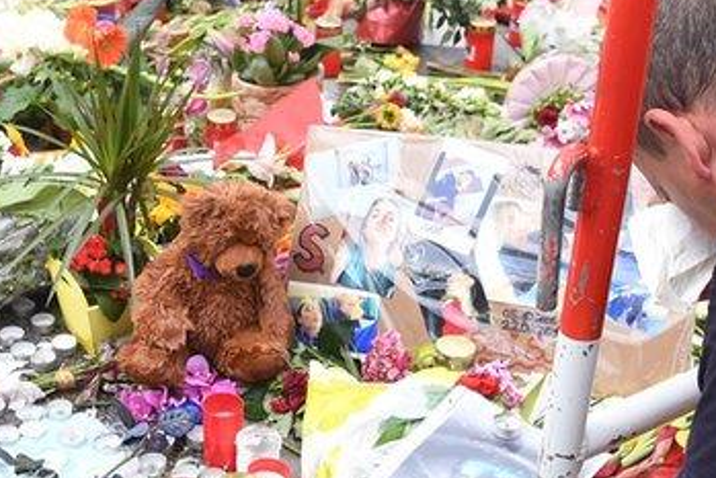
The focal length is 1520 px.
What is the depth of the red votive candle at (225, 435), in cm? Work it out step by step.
Opposite edges: (224, 390), (222, 470)
Physical size ≈ 16.5 cm
Size in the image = √((224 − 222)² + (470 − 390)²) = 80 px
Depth = focal length × physical size / size in the image = 1520 × 16.5 / 80 = 313.5 cm
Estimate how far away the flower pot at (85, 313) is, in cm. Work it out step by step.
Opposite edges: (46, 265), (122, 335)
Physical size ≈ 23.5 cm
Size in the image = √((122 − 46)² + (335 − 265)²) = 103 px
Depth = focal length × physical size / size in the image = 1520 × 23.5 / 103 = 346.8 cm
